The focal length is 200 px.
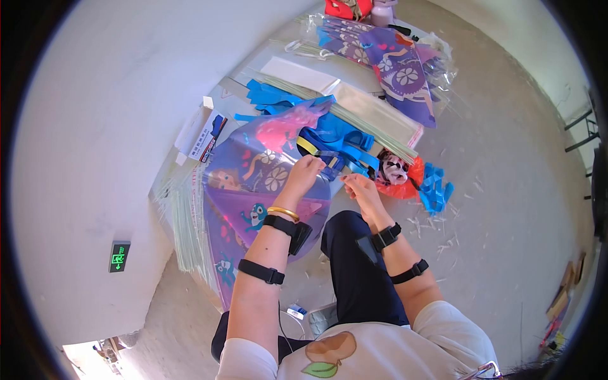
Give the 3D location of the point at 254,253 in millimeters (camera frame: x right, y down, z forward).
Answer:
(-95, 104, 313)

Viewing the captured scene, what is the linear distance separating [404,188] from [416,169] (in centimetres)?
11.6

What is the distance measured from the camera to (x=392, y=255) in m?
0.376

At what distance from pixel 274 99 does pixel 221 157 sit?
0.308m

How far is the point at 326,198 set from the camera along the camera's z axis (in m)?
0.596

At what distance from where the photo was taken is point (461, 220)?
0.869 metres

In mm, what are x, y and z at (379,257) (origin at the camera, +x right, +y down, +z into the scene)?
(154, 146, 399)

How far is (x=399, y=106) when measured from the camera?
0.570 metres

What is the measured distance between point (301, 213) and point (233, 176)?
0.967ft

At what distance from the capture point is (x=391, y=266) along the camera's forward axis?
376 millimetres

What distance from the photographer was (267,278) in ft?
0.958

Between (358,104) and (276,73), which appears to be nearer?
(358,104)

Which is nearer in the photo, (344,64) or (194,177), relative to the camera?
(344,64)

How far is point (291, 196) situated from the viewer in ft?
1.231

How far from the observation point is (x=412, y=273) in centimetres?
33.6

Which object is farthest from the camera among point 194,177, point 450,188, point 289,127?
point 450,188

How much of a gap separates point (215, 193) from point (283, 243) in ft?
1.487

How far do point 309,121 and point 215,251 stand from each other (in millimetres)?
591

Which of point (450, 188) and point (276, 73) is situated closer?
point (276, 73)

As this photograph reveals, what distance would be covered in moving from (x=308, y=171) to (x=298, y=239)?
138mm

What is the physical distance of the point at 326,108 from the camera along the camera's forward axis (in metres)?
0.618

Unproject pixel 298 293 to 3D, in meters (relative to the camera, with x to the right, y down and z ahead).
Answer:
(-0.073, 0.605, 1.052)

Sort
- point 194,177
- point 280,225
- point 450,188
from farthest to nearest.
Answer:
1. point 450,188
2. point 194,177
3. point 280,225
